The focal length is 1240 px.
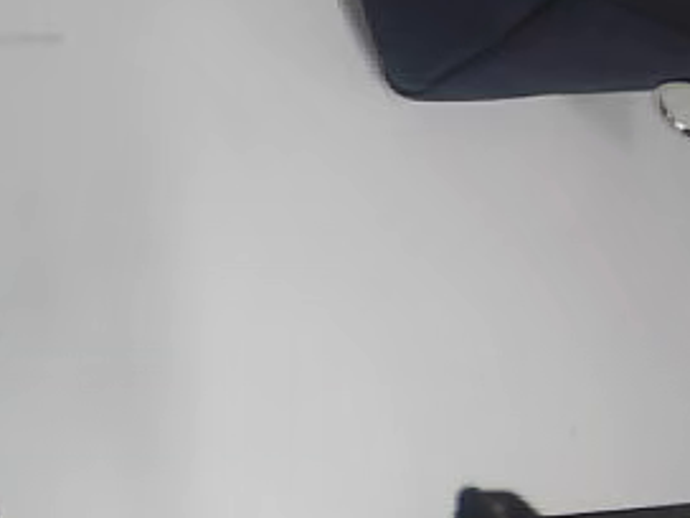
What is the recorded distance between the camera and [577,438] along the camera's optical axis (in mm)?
392

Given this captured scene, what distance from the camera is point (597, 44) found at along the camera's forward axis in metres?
0.325

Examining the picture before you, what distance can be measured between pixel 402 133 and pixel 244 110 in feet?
0.162

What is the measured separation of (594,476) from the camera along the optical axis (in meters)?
0.392

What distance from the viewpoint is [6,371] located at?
35.2cm

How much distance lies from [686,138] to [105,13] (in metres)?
0.186

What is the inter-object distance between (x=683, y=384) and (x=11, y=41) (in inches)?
9.06

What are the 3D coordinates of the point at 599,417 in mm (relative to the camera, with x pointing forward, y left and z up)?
(394, -76, -48)

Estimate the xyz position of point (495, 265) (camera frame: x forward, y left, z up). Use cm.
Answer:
(39.3, -4.6, -0.2)

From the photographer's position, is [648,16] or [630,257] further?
[630,257]

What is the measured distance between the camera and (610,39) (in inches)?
12.61

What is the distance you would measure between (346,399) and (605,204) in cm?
10.3

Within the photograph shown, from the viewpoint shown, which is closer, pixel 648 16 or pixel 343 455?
pixel 648 16

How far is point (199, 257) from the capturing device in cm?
37.0

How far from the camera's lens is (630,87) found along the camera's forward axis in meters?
0.357

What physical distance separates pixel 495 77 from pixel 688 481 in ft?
0.459

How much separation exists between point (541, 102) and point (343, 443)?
0.406 feet

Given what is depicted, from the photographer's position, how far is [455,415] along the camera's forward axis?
0.384 meters

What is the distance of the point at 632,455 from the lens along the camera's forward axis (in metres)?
0.396

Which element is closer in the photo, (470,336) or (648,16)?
(648,16)

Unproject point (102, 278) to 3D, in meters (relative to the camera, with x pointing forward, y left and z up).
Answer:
(0.363, 0.071, -0.006)
